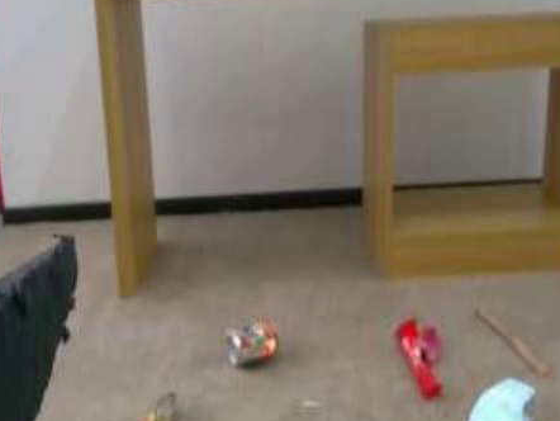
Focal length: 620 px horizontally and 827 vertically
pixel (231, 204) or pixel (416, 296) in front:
pixel (416, 296)
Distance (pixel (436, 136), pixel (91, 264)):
3.9 feet
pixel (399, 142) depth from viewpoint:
6.8 feet
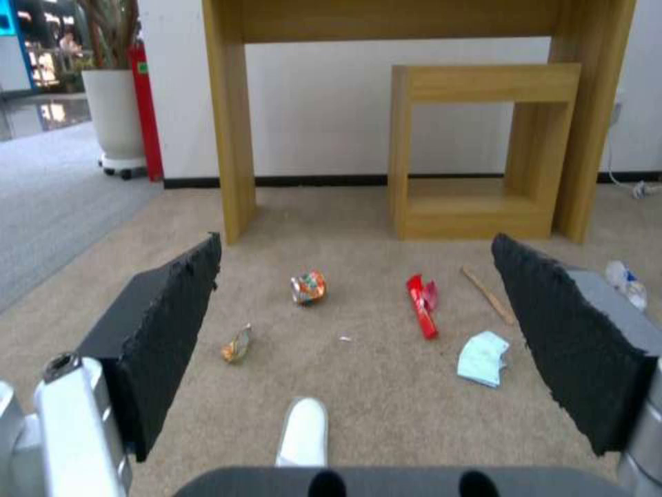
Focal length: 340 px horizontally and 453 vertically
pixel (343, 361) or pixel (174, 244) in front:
pixel (343, 361)
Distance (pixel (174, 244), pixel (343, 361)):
2.8 feet
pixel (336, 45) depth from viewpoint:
5.5 feet
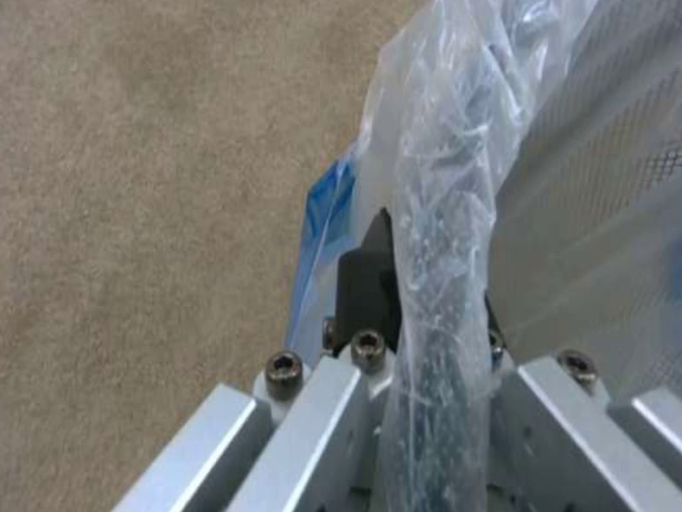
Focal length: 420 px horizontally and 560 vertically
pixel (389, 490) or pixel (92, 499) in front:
pixel (389, 490)
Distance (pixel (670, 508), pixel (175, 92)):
1.5 feet
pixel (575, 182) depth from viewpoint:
0.7 feet
